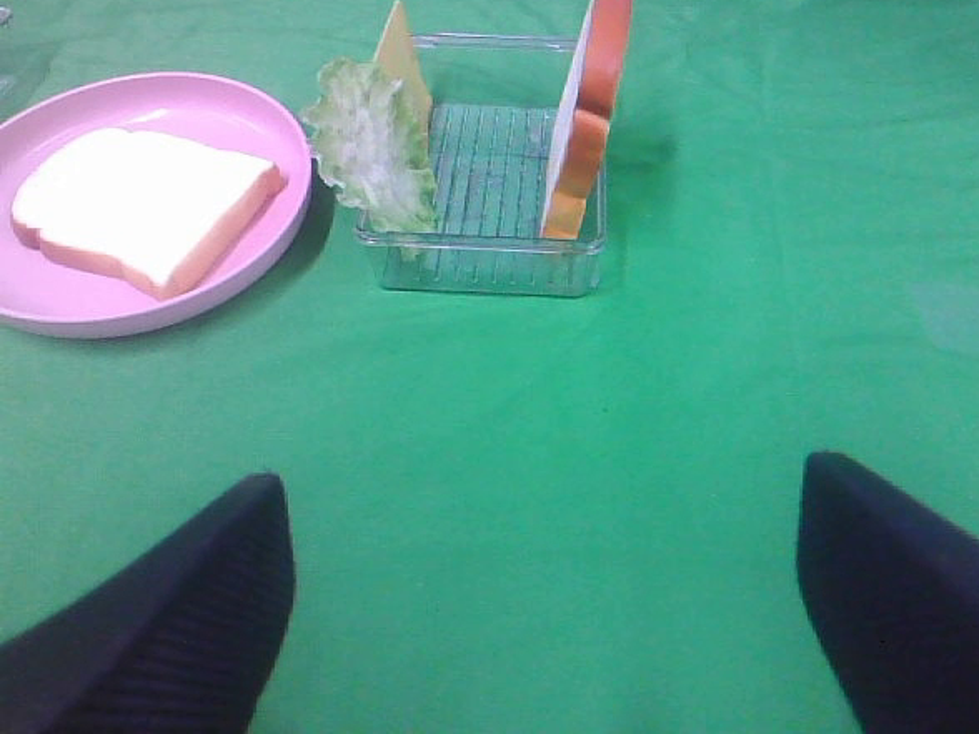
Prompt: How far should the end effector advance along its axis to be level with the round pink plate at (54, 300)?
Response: 32.8 centimeters

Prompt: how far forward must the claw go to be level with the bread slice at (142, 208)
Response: 36.2 centimeters

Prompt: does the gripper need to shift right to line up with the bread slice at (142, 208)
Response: No

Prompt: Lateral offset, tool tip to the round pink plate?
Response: 25.1 centimeters to the left

